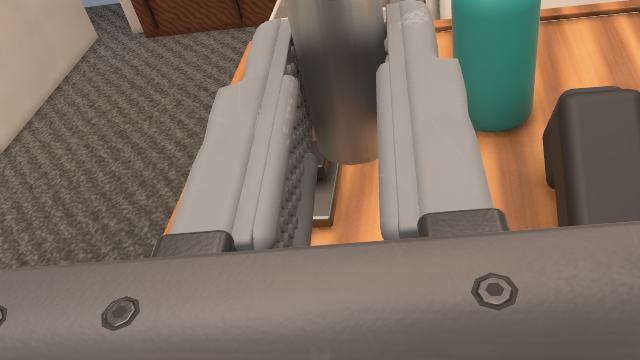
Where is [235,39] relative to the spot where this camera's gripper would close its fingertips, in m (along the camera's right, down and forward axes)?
(-0.396, -0.615, 2.475)

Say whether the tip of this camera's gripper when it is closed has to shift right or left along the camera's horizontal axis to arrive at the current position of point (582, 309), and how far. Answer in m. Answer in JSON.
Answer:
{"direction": "right", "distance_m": 0.019}

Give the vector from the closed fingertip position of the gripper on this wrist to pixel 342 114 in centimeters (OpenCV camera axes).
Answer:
(-0.2, 1.6, -1.3)

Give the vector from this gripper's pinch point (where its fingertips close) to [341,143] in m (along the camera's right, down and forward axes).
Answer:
(-0.002, 0.023, -0.006)

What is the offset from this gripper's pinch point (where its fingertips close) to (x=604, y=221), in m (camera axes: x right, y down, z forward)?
(0.153, 0.055, 0.171)

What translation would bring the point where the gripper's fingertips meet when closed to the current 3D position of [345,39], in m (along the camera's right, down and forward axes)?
(-0.002, 0.001, -0.026)

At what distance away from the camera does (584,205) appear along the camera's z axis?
326 mm

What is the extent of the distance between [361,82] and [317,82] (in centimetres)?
1.0

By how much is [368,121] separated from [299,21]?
3.0 centimetres

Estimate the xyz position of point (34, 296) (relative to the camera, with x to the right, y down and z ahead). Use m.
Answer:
(-0.036, 0.015, 0.073)

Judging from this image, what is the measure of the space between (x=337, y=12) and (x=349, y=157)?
1.56 inches

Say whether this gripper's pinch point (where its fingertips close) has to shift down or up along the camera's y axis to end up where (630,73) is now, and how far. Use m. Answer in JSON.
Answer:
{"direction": "up", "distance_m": 0.067}

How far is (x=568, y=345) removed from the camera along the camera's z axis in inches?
2.16

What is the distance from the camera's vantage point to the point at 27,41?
2430 millimetres

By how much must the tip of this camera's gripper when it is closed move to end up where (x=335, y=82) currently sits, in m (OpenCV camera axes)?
(-0.004, 0.009, -0.019)

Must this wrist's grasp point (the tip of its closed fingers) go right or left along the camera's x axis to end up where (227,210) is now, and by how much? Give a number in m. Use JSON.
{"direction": "left", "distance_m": 0.022}

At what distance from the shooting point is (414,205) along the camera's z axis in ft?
0.284

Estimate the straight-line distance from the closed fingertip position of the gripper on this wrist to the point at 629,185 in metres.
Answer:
0.243

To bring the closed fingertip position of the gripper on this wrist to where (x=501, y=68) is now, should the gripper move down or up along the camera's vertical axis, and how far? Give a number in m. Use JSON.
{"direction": "up", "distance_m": 0.057}

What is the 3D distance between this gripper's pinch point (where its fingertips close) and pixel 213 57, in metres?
2.485
